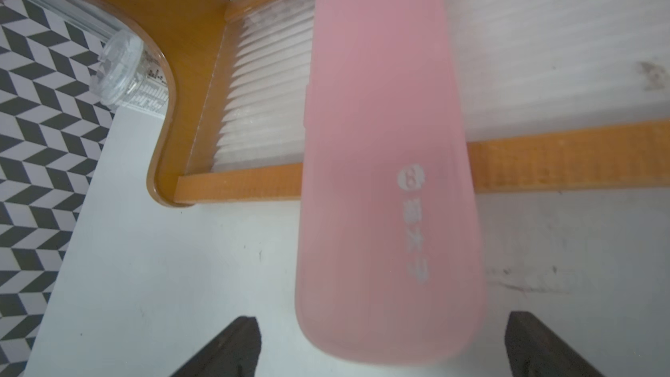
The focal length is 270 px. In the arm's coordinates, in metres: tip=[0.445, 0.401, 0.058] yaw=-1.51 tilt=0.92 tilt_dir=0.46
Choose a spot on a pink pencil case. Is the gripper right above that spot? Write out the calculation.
Pink pencil case: pixel (381, 128)
Where the gripper would land: (398, 312)
Gap right in the image ≈ 0.004 m
Gap up in the image ≈ 0.075 m
Image right, in the arm's axes = (cos(yaw), sin(yaw)) = (cos(-1.51), sin(-1.51)) = (0.061, -0.998)
Image up, in the arm's axes = (-sin(yaw), cos(yaw)) = (0.998, 0.061)
Move = gap right × image right + gap up × image up = 0.004 × (0.061, -0.998) + 0.075 × (0.998, 0.061) = (0.075, 0.001) m
Target = tip + move = (0.445, 0.401) + (0.075, 0.001) = (0.520, 0.402) m
Distance to move = √(0.075² + 0.001²) = 0.075 m
Lined up (within 0.02 m)? 0.075 ≥ 0.02, so no
